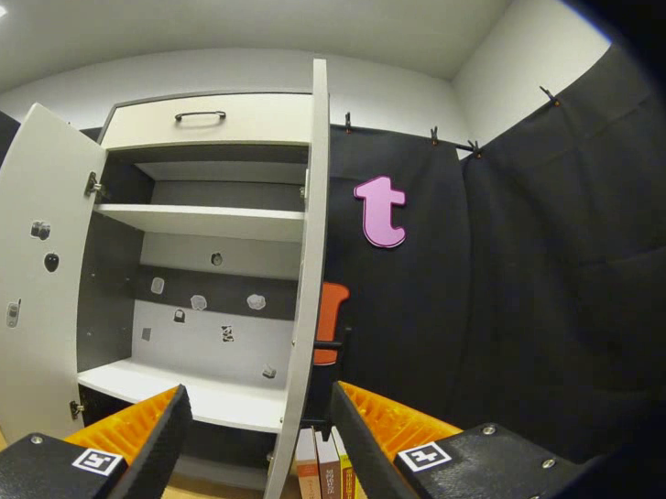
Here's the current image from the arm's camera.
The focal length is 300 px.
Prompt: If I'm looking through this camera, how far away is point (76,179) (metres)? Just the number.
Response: 0.338

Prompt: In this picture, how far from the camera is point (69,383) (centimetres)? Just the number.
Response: 29.2

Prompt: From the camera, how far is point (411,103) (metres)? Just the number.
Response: 1.577

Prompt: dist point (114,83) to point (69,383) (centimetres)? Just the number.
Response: 199.9

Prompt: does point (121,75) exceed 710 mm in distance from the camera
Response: Yep

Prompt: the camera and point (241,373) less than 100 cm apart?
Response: Yep

